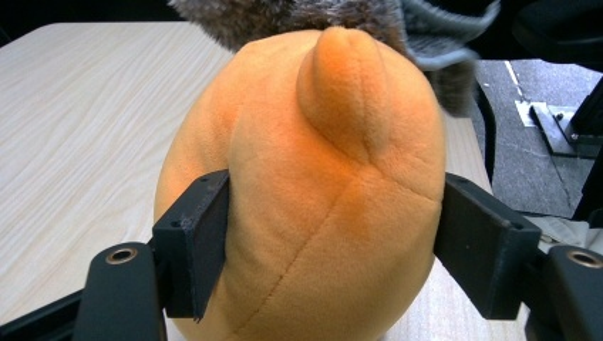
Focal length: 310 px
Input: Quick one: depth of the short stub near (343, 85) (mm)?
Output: 66 mm
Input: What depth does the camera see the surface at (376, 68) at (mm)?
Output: 68 mm
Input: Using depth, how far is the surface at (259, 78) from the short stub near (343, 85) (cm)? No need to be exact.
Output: 3 cm
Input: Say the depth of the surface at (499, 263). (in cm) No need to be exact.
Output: 6 cm
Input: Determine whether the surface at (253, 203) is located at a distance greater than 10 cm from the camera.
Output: nope
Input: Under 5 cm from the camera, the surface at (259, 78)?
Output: nope
